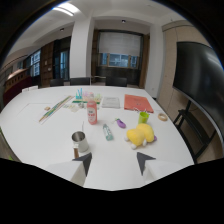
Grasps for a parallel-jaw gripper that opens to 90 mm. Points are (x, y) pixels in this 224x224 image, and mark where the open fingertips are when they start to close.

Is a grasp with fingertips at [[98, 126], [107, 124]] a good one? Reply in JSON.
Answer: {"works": false, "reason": "slips"}

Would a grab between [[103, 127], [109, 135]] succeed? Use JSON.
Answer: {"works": false, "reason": "too_narrow"}

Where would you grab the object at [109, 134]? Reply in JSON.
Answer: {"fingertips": [[100, 134], [112, 130]]}

